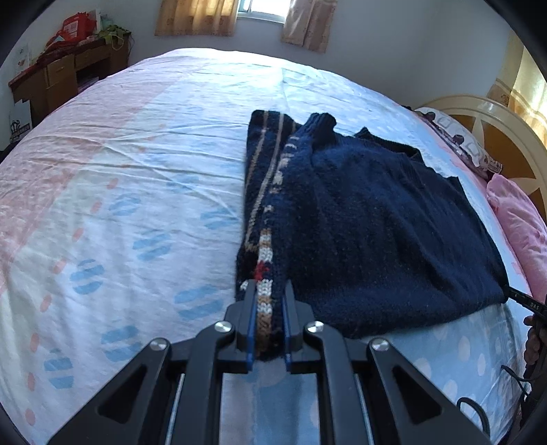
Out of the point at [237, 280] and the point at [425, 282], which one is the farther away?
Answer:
the point at [425, 282]
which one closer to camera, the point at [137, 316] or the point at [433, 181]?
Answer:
the point at [137, 316]
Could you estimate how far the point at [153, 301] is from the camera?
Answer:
10.5 cm
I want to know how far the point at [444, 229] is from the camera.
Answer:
21.4 cm
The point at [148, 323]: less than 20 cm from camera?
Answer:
yep
